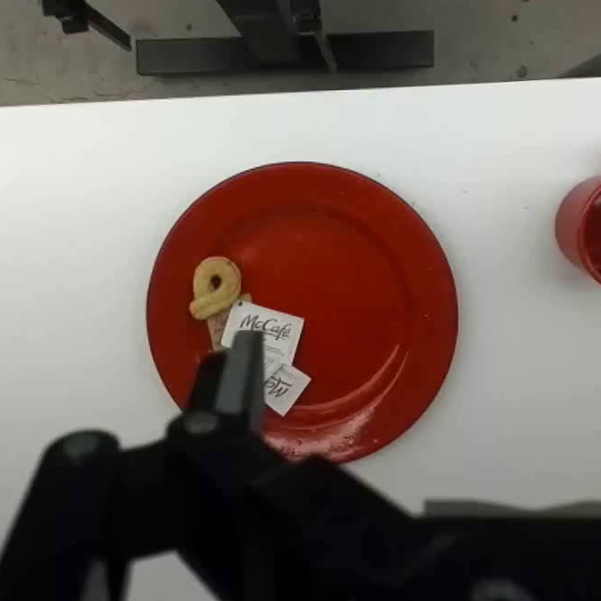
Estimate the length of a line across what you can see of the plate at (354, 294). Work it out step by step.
Real span ≈ 26.2 cm
Edge pixels: (164, 242), (449, 368)
Span in pixels = sqrt((449 - 164)^2 + (368 - 242)^2) = 312 px
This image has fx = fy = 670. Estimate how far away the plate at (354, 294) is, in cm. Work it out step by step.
Distance = focal length * real span / span in pixels = 670 * 26.2 / 312 = 56.3 cm
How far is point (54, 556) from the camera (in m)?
0.084
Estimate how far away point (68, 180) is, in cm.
58.2
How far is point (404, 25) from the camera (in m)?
1.455
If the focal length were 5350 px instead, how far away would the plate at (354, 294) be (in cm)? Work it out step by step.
Distance = focal length * real span / span in pixels = 5350 * 26.2 / 312 = 449.3 cm
